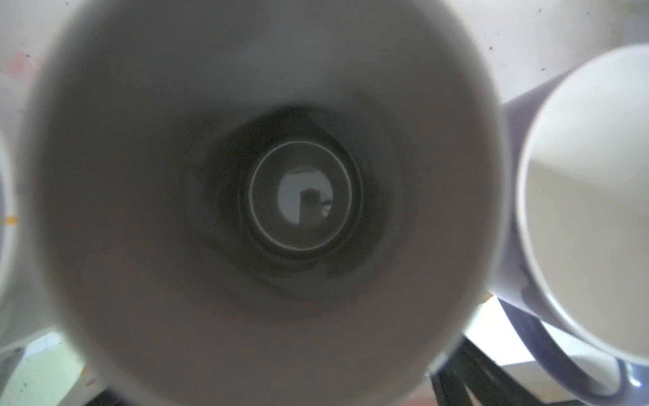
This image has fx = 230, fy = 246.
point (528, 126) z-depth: 6.6 centimetres
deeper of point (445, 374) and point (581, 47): Point (581, 47)
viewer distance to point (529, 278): 6.6 centimetres
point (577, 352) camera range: 15.7 centimetres
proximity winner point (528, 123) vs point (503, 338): Point (528, 123)
